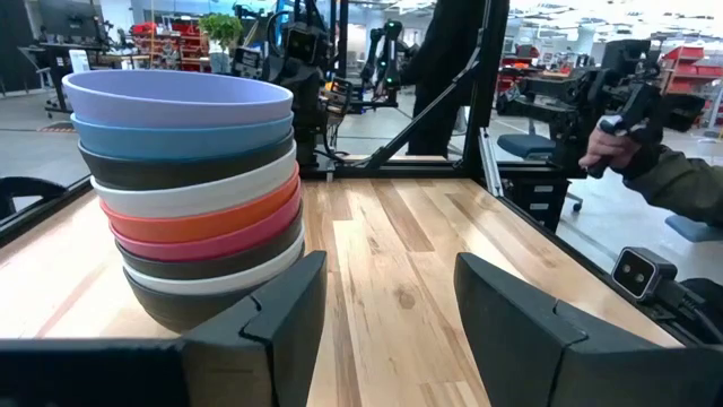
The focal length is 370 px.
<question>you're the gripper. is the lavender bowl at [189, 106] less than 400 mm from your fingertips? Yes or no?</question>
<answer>yes</answer>
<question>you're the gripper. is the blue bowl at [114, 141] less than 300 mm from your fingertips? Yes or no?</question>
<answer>yes</answer>
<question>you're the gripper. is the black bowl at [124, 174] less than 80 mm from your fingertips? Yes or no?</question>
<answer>no</answer>
